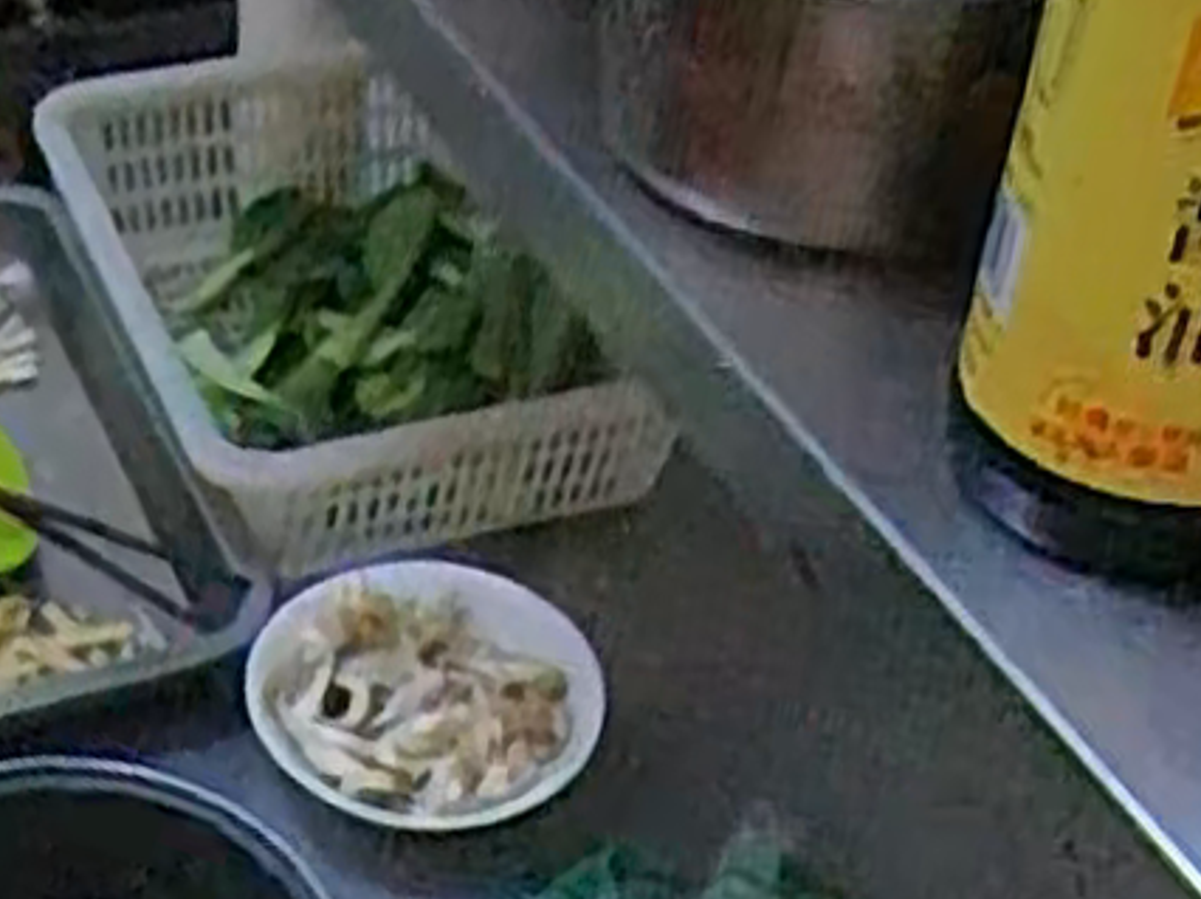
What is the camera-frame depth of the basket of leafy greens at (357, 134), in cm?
97.1
